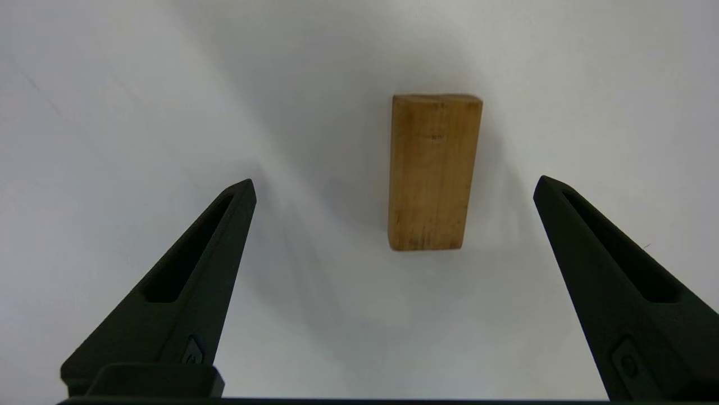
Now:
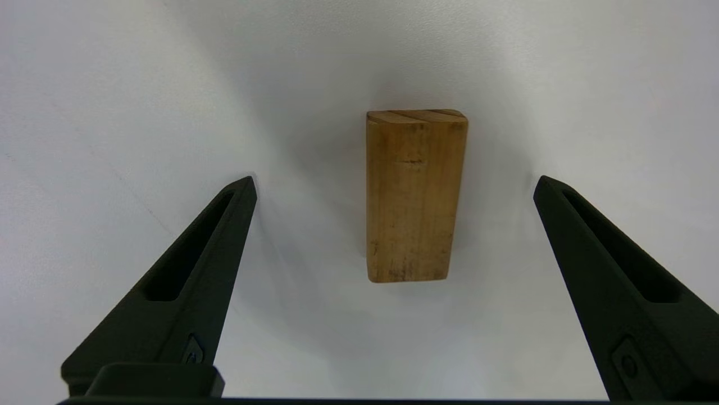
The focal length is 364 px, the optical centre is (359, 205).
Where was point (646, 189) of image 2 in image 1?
[641, 176]
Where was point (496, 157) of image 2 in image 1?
[504, 142]
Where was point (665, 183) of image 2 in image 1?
[659, 171]
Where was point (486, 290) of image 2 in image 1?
[493, 270]
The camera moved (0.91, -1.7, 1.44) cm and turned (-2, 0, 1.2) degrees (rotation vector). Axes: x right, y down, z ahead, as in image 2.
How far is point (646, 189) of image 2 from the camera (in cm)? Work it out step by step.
Match in image 1: (641, 176)
Lens distortion: small
With the camera's turn undone = (641, 176) rotated by (2, 0, -1.2) degrees = (641, 157)
Disparity in y = 157 - 189 = -32 px
Pixels from centre = 157 - 205 = -48 px
Depth = (focal length * move down - pixels from centre * move ahead) / disparity = (364 * (-1.7) - (-48) * 1.44) / (-32) = (-618.8 - (-69.12)) / (-32) = -549.68 / (-32) = 17.2 cm
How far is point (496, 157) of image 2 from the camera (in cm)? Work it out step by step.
Match in image 1: (504, 142)
Lens distortion: small
With the camera's turn undone = (504, 142) rotated by (2, 0, -1.2) degrees = (503, 126)
Disparity in y = 126 - 157 = -31 px
Pixels from centre = 126 - 205 = -79 px
Depth = (focal length * move down - pixels from centre * move ahead) / disparity = (364 * (-1.7) - (-79) * 1.44) / (-31) = (-618.8 - (-113.76)) / (-31) = -505.04 / (-31) = 16.3 cm
